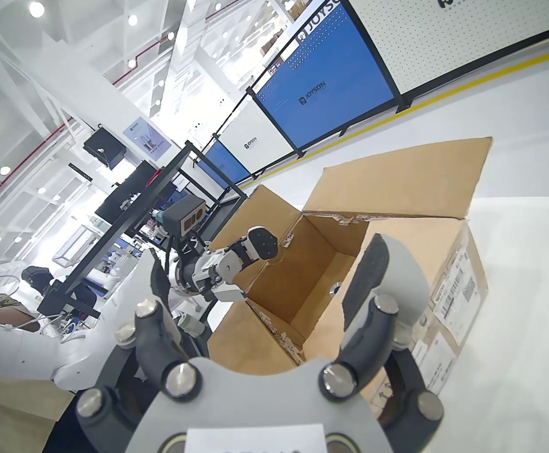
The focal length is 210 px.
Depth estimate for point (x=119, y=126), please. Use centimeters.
354.0cm
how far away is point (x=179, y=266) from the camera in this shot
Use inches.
13.3in
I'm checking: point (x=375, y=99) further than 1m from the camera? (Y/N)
Y
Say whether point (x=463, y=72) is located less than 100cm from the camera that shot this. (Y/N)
N
